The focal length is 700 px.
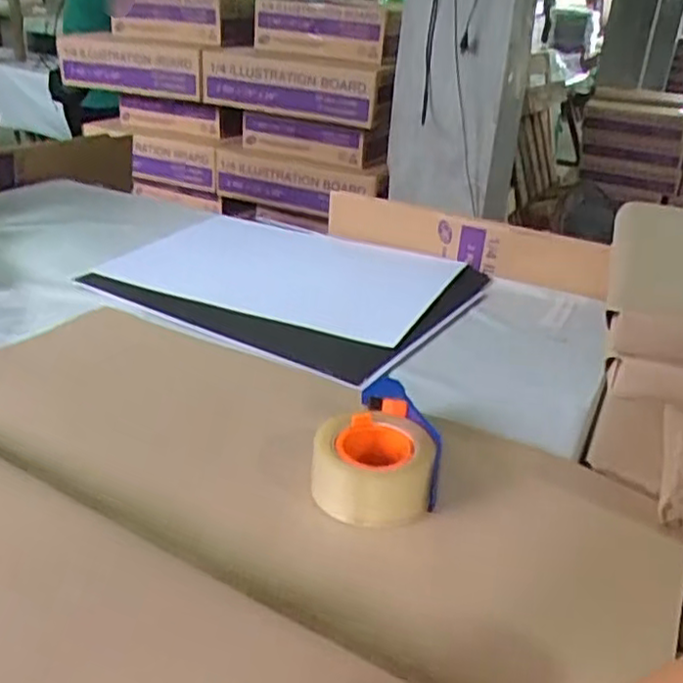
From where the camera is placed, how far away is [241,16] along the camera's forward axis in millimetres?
2021

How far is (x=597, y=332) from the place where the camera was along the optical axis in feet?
3.190

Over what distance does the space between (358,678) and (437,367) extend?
1.652 ft

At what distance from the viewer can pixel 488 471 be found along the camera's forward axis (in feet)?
2.180

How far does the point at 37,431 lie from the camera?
689mm

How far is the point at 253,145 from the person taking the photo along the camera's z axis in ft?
6.148

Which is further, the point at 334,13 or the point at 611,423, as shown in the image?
the point at 334,13

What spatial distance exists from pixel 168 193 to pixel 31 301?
1259mm

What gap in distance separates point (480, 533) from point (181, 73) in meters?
1.521

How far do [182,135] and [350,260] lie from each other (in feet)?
3.331

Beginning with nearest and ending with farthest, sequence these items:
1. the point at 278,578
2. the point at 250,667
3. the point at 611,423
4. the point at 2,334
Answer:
the point at 250,667 < the point at 278,578 < the point at 611,423 < the point at 2,334

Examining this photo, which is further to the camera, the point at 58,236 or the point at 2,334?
the point at 58,236

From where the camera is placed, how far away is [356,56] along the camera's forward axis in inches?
67.94

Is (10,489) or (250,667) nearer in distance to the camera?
(250,667)

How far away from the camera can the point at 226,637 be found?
442mm

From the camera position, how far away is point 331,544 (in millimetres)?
586

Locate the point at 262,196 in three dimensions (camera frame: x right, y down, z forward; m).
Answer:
(-0.220, -0.406, 1.966)

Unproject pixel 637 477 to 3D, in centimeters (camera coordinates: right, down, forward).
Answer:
(29.6, 13.6, 70.4)

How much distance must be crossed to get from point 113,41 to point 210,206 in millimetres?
525

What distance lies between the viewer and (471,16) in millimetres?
1434

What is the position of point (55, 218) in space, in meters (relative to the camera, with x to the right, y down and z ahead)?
(-0.506, -0.217, 1.243)

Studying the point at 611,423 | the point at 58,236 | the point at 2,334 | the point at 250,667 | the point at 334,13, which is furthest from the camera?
the point at 334,13

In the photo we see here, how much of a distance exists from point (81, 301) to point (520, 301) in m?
0.642
